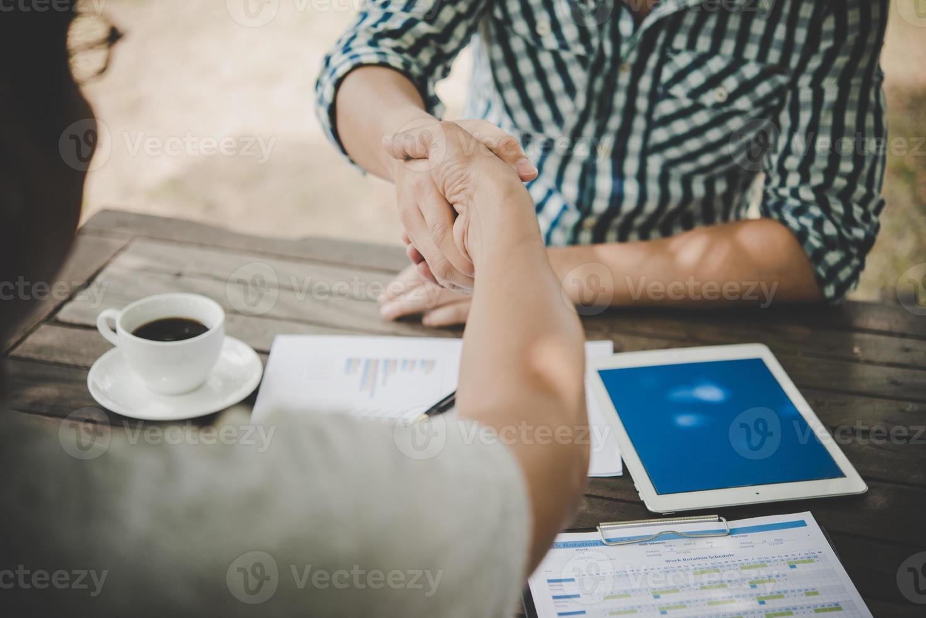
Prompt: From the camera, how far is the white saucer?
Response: 743 millimetres.

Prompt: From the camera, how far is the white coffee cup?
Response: 722 millimetres.

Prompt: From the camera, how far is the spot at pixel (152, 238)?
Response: 968 millimetres.

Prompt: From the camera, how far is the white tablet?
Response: 735 millimetres.

